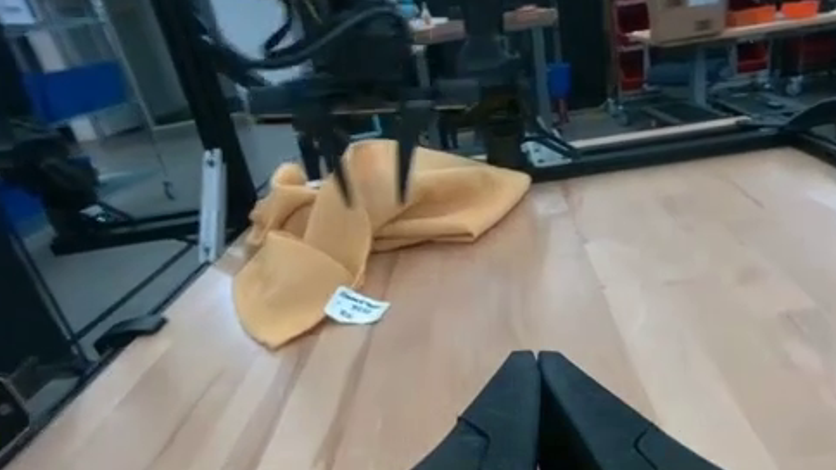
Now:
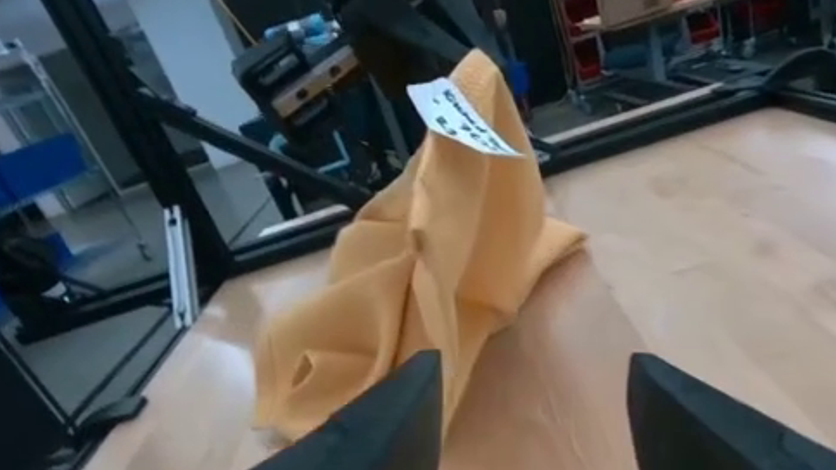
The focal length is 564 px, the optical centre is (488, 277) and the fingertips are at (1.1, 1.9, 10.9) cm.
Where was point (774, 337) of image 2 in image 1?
[738, 353]
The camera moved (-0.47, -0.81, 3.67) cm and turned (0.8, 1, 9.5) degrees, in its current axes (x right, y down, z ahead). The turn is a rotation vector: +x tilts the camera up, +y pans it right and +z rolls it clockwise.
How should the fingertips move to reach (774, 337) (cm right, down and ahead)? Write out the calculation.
Same point in image 1: (738, 353)
Lens distortion: small
Corrected for the turn = (738, 353) rotated by (-0.8, -1, -9.5) degrees = (736, 319)
Parallax in x = 736 - 774 = -38 px
Pixels from centre = 736 - 488 = 248 px
Depth = (focal length * move right - pixels from centre * move ahead) / parallax = (564 * (-0.47) - 248 * 3.67) / (-38) = (-265.08 - 910.16) / (-38) = -1175.24 / (-38) = 30.9 cm
Right of the camera = (x - centre x) * depth / focal length = (774 - 488) * 30.9 / 564 = 15.7 cm
Down from the camera = (y - centre y) * depth / focal length = (337 - 277) * 30.9 / 564 = 3.3 cm
Offset = (right, down, depth) - fingertips = (15.7, 3.3, 30.9) - (1.1, 1.9, 10.9) = (14.6, 1.4, 20.0) cm
Is that point where the fingertips would close? no
